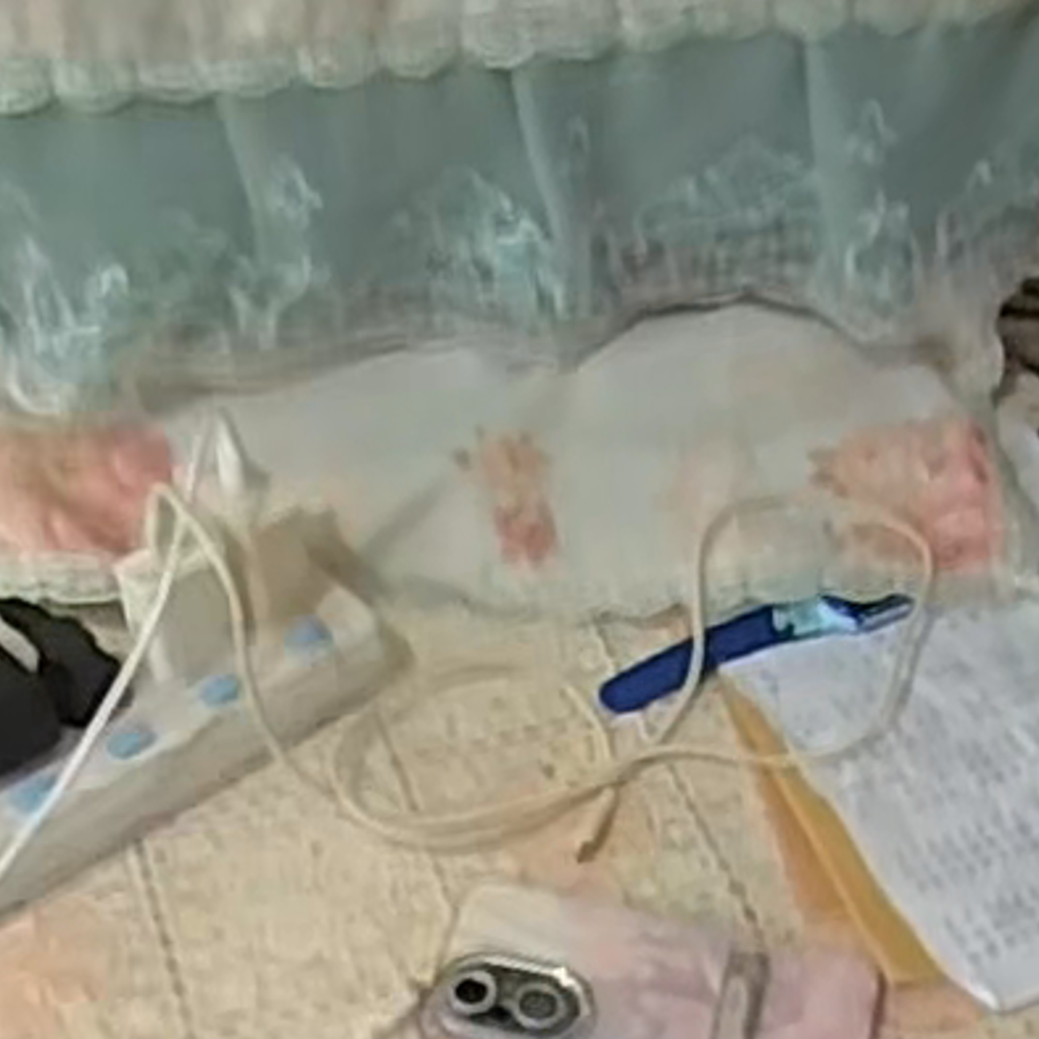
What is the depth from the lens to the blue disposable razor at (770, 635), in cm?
83.5
